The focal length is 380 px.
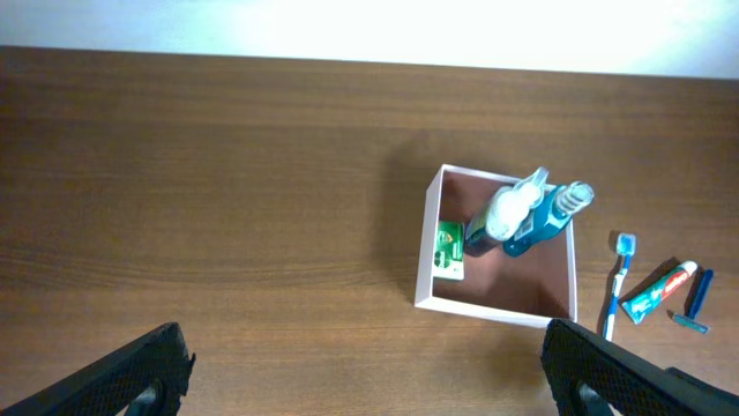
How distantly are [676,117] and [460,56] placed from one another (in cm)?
45.0

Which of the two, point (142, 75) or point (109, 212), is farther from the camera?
point (142, 75)

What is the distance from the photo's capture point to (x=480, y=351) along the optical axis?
1.753 feet

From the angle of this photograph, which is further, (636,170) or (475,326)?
(636,170)

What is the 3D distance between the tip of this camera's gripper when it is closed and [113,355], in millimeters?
55

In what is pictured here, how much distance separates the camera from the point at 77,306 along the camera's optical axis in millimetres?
503

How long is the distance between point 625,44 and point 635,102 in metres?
0.119

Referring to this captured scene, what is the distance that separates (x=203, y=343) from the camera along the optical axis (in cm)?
50.2

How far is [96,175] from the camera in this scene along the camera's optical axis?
57.4cm

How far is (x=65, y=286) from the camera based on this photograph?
1.677 feet

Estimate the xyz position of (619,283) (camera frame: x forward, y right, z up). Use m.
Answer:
(0.586, 0.391, -0.118)

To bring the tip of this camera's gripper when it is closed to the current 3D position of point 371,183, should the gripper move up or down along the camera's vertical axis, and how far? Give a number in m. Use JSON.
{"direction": "up", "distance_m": 0.075}

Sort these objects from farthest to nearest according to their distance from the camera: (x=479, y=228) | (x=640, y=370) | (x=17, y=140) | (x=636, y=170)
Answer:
(x=636, y=170), (x=17, y=140), (x=479, y=228), (x=640, y=370)

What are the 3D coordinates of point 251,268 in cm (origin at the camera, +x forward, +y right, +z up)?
(54.5, -17.5, -8.7)

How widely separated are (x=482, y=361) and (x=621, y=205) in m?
0.375

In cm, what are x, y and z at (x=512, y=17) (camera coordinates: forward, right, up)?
(62.4, 23.6, 32.0)

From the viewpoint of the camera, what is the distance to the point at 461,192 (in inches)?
22.83

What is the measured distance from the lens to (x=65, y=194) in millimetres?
558

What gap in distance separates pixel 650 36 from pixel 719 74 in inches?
9.76

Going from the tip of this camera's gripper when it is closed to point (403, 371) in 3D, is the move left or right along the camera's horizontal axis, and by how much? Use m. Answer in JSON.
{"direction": "right", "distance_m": 0.045}

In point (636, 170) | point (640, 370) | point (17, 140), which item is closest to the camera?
point (640, 370)

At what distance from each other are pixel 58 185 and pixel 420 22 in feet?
2.058

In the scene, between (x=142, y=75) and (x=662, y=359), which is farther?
(x=142, y=75)

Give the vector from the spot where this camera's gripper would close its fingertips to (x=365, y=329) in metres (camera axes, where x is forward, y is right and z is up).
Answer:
(0.435, -0.008, -0.138)

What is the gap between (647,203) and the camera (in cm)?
65.3

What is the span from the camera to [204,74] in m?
0.661

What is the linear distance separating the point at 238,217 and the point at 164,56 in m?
0.348
